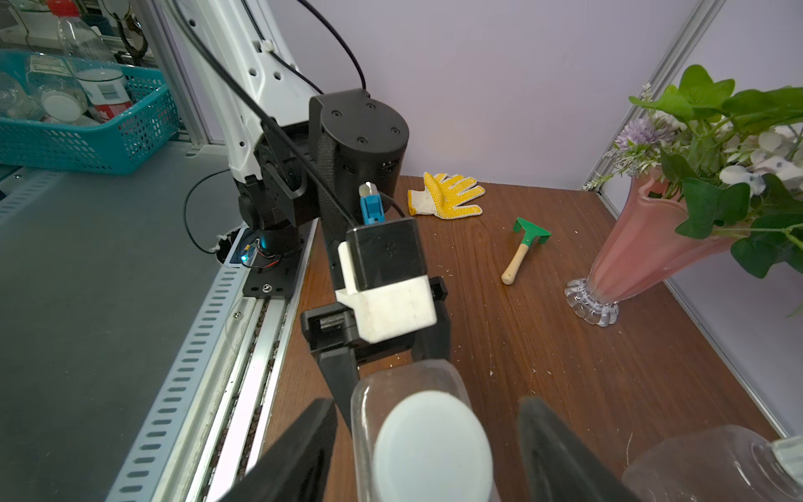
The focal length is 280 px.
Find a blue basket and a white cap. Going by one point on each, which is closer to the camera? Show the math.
Blue basket: pixel (110, 149), depth ≈ 53.5 cm
White cap: pixel (433, 462), depth ≈ 8.0 cm
Depths: 8.0 < 53.5
Answer: white cap
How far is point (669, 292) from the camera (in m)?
0.578
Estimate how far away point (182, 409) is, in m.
0.331
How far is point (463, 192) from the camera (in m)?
0.690
